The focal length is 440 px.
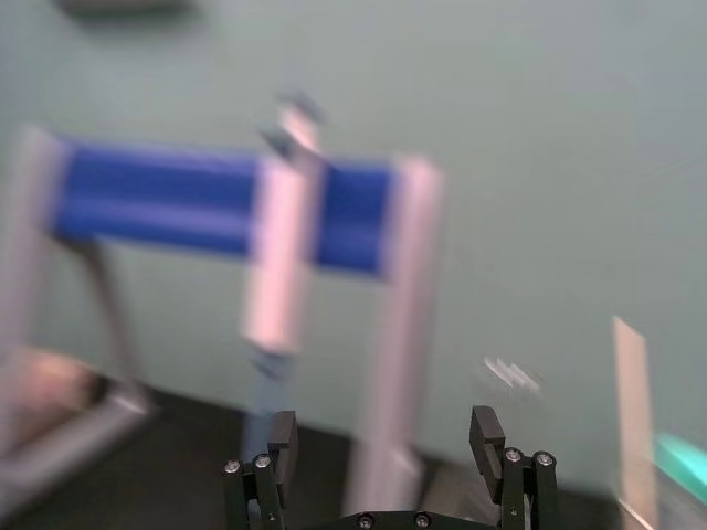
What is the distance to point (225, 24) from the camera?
2.198 ft

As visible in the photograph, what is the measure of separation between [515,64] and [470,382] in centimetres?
45.7

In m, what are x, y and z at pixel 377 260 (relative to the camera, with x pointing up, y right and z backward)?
(0.007, 0.011, -0.251)

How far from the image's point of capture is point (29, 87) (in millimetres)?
813

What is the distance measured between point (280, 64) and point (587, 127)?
1.468 ft

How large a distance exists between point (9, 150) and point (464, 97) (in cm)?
88.0

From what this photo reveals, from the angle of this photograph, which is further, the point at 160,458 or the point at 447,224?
the point at 447,224

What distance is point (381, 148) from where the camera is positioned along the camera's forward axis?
64.0 centimetres

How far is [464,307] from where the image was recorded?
0.65m

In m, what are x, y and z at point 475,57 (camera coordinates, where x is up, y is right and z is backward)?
(0.281, 0.154, -0.567)

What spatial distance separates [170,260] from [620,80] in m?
0.76

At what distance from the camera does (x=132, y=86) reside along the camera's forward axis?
2.470 ft

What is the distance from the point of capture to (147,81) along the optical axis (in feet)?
2.43

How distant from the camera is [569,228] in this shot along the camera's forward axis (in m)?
0.59

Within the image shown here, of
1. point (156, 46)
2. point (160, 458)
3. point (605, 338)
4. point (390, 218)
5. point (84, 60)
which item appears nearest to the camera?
point (390, 218)

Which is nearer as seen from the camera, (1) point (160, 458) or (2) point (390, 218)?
(2) point (390, 218)

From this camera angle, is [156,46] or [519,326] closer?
[519,326]

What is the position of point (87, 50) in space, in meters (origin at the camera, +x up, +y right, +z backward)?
(0.393, -0.477, -0.762)

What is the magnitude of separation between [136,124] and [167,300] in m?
0.33

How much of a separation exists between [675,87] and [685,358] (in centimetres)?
34.7

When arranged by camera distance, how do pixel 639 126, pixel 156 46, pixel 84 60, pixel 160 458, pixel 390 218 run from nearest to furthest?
pixel 390 218
pixel 160 458
pixel 639 126
pixel 156 46
pixel 84 60

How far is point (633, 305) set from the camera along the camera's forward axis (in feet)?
1.96

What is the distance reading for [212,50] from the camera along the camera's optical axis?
68.2 cm
